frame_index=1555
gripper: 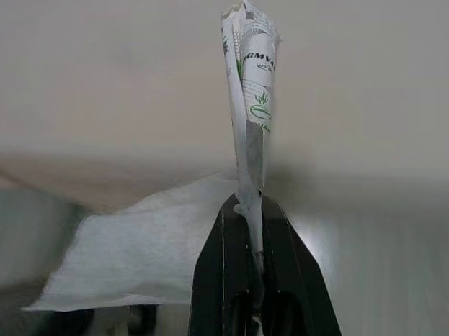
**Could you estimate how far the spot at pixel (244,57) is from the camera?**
Approximately 10.6cm.

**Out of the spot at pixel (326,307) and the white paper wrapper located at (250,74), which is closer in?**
The spot at pixel (326,307).

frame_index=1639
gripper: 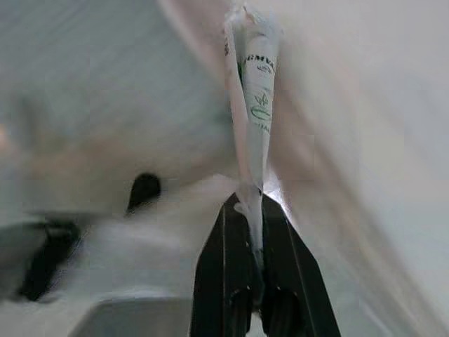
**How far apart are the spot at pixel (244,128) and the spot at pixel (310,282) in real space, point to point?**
Approximately 5.9cm.

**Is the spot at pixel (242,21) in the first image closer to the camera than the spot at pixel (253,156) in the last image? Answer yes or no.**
No.

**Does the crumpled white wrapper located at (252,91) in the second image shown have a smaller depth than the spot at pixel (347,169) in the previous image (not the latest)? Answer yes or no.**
Yes.

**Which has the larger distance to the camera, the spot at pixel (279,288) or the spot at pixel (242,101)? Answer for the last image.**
The spot at pixel (242,101).

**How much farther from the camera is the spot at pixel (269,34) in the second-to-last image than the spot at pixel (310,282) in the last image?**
4.7cm.

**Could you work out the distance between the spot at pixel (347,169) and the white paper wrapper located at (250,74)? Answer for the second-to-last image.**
Approximately 16.8cm.

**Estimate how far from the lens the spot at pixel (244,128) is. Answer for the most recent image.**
Approximately 10.7cm.

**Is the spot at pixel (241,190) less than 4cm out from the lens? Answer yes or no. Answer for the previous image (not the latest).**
No.

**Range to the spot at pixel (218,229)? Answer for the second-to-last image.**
Approximately 7.7cm.

